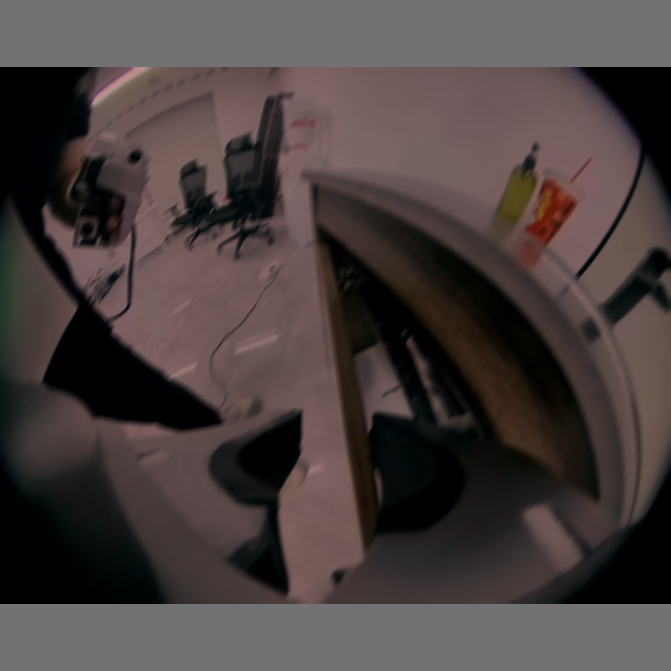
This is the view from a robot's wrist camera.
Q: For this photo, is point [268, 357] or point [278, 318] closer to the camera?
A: point [268, 357]
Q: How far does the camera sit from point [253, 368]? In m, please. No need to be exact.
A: 0.76
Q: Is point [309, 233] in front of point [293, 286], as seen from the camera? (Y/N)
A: N
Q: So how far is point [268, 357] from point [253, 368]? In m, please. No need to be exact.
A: 0.10
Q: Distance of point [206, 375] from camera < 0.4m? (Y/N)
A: N
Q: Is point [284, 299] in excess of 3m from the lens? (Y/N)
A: N
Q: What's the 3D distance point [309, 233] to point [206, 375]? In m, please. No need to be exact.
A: 1.39
